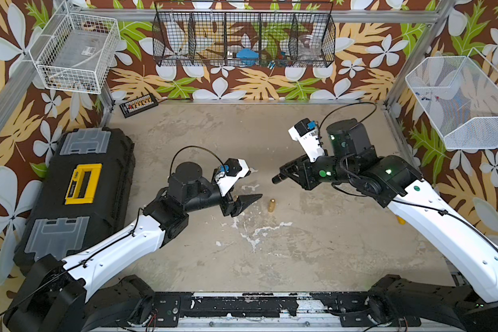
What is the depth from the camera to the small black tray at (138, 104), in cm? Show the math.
Edges: (121, 111), (155, 98)
Real size ≈ 14.2 cm
Size in the image = √((155 - 121)² + (111 - 98)²) = 36 px
Focal length ≈ 290 px
Depth = focal length × real size / size in the image = 290 × 14.2 / 36 = 114.4 cm
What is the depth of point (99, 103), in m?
1.206
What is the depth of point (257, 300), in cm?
77.6
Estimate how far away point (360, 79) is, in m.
1.184
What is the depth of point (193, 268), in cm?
82.8
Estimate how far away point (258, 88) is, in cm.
121.8
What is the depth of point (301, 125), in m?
0.637
